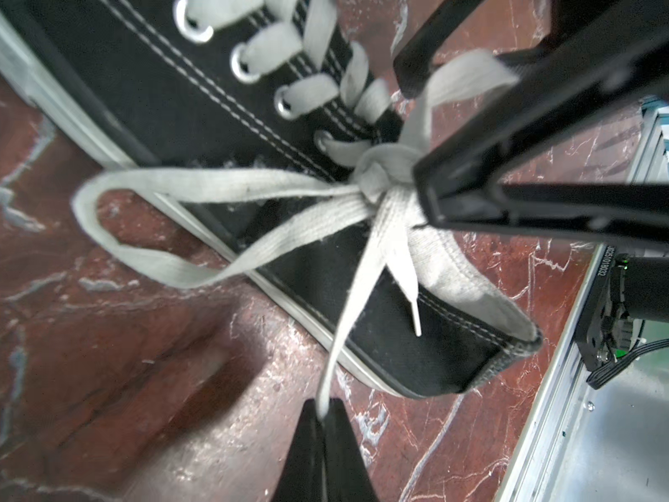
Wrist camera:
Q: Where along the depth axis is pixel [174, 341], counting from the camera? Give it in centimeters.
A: 10.0 centimeters
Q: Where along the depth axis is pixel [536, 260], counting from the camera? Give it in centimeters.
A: 25.1 centimeters
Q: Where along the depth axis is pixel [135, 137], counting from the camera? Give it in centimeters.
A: 7.2 centimeters
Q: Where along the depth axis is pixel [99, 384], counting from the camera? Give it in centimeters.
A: 8.8 centimeters
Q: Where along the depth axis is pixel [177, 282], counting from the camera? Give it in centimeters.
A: 9.4 centimeters
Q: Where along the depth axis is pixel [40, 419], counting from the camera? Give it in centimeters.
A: 8.0 centimeters
